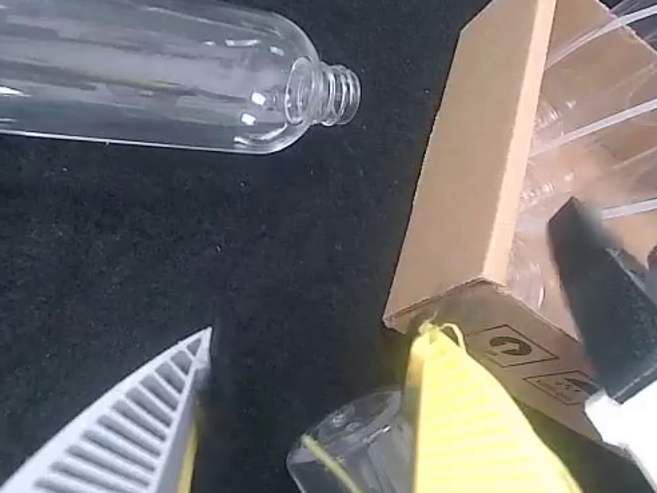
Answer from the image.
The point at (281, 230) is it farther from camera than the bottles seen at (143, 76)?

Yep.

Ranking the point at (50, 397) and the point at (382, 151) by distance from the camera, which comes out farther?

The point at (382, 151).

Out of the point at (528, 489) and the point at (362, 118), which is closer in?

The point at (528, 489).

Let me know the depth of the point at (60, 282).

6.2 inches.

Not the pixel distance, the real one: how far is the point at (50, 397) from the point at (102, 444)?

2.8 inches.

What's the depth to the point at (102, 444)?

3.5 inches.

